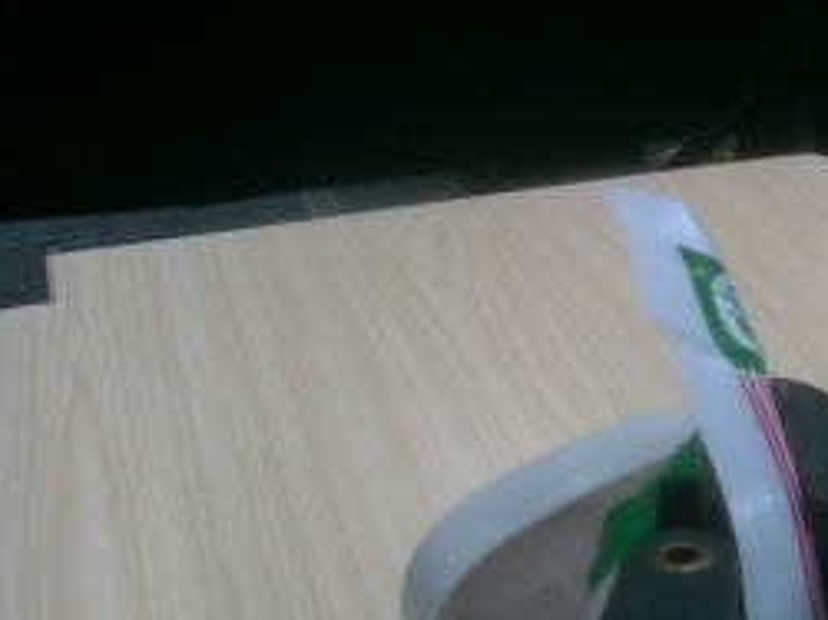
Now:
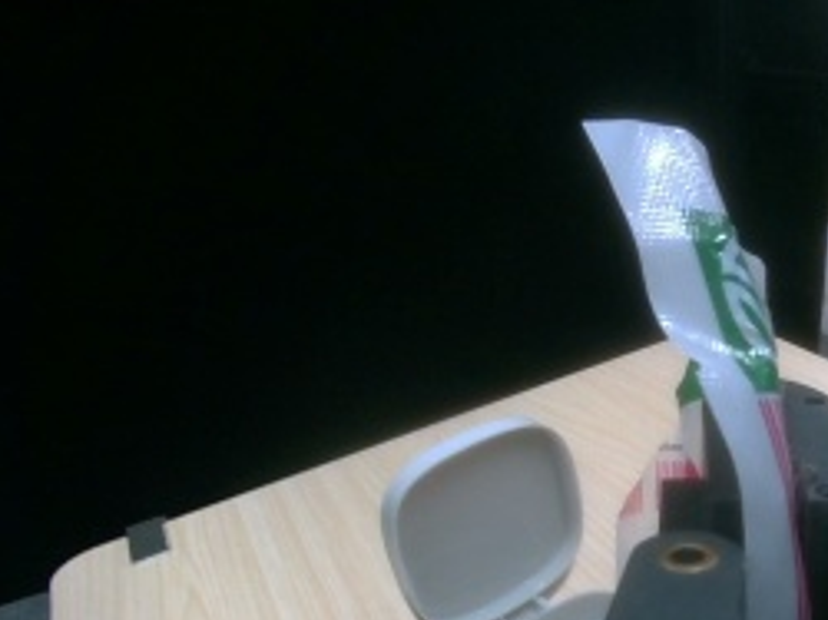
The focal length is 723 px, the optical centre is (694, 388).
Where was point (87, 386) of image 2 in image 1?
out of view
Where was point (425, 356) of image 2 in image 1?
[425, 78]
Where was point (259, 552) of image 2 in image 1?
[183, 337]
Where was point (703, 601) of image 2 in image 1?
on the gripper
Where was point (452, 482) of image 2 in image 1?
[543, 534]
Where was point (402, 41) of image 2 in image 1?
out of view
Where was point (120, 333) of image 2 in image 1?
out of view
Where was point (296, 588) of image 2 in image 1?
[229, 408]
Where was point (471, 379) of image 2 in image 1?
[475, 121]
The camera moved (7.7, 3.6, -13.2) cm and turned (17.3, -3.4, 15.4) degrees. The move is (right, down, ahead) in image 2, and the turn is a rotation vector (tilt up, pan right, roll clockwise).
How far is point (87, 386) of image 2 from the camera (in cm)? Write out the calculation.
Same point in image 1: out of view, so can't triangulate
Depth by eye ≈ 82.1 cm
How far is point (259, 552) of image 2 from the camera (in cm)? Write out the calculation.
Same point in image 1: (183, 337)
Lens distortion: small
Without the rotation = (183, 337) rotated by (-17.3, 3.4, -15.4) degrees = (254, 690)
Disparity in y = 690 − 552 = 138 px
Pixels from centre = 690 − 388 = 302 px
Depth = (focal length × move down − pixels from centre × move ahead) ÷ disparity = (723 × 3.6 − 302 × (-13.2)) ÷ 138 = (2602.8 − (-3986.4)) ÷ 138 = 6589.2 ÷ 138 = 47.7 cm
